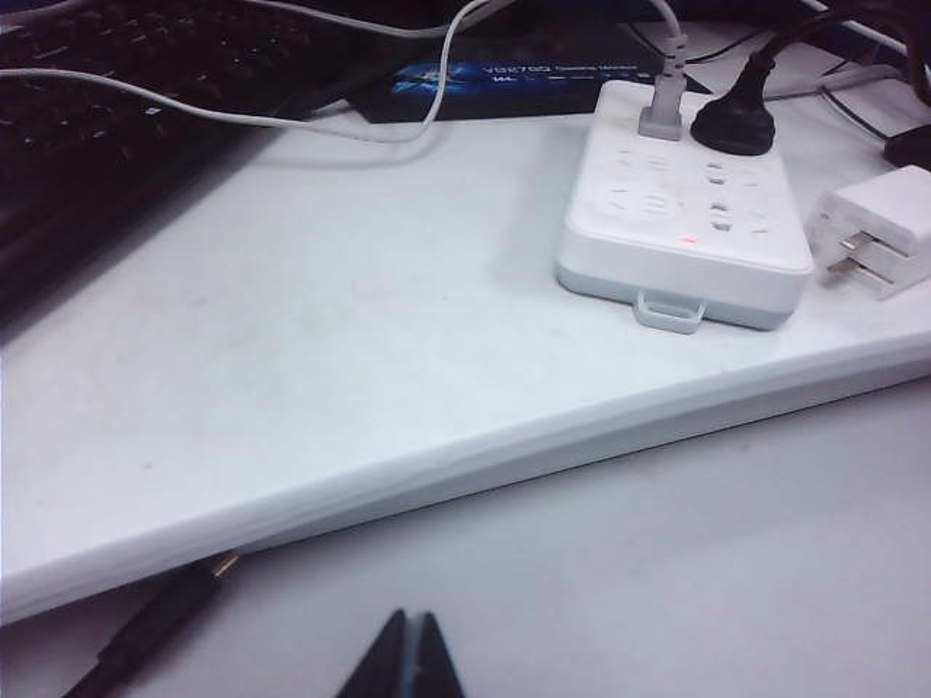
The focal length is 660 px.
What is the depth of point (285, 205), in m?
0.28
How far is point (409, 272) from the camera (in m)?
0.25
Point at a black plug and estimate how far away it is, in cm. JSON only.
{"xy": [730, 130], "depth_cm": 29.9}
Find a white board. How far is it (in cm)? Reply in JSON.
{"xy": [319, 364], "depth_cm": 21.0}
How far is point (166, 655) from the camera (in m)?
0.18
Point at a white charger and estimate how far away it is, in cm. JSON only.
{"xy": [876, 229], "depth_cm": 26.3}
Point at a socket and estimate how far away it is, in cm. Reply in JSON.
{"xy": [684, 202], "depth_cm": 25.9}
